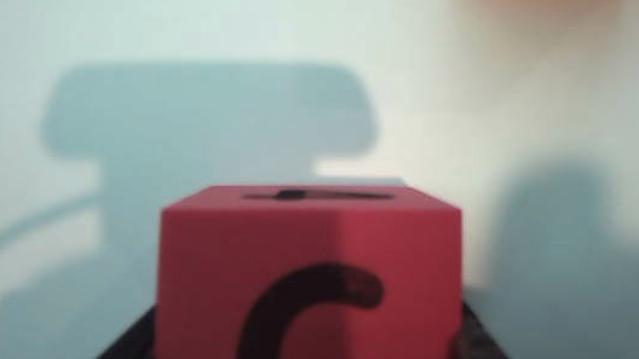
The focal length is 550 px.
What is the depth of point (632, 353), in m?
0.143
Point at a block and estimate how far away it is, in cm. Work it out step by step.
Position in the image: (298, 287)
Edge pixels: (159, 287), (460, 287)
Span in pixels = 460 - 159 = 301 px
Physical span ~ 4.9 cm
Distance from the camera = focal length * physical span / span in pixels = 550 * 4.9 / 301 = 9.0 cm
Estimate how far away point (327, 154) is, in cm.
14.4
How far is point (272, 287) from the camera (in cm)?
9.0
